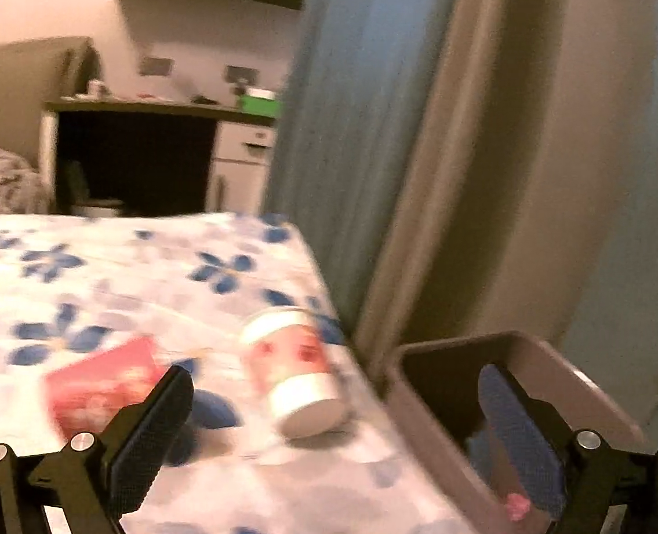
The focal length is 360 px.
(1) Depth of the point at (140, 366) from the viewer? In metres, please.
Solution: 0.182 metres
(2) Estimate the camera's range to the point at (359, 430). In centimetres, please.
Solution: 24.7 centimetres
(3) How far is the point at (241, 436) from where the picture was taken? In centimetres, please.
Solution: 22.3 centimetres
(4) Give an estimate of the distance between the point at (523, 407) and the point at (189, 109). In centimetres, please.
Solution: 133.6 centimetres
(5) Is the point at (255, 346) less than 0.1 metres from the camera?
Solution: no
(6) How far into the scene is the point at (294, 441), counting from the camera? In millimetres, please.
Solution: 231 millimetres
